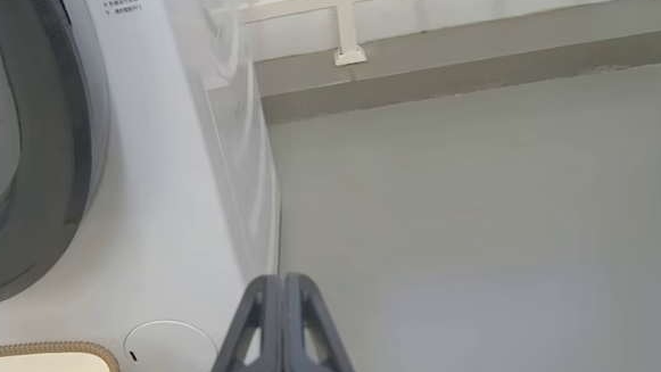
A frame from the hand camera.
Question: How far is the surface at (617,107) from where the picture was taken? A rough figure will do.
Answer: 1.07 m

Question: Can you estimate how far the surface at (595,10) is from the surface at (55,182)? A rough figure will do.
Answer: 1.26 m

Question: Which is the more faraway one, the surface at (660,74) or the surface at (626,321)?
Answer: The surface at (660,74)

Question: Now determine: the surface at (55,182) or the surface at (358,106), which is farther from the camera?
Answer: The surface at (358,106)

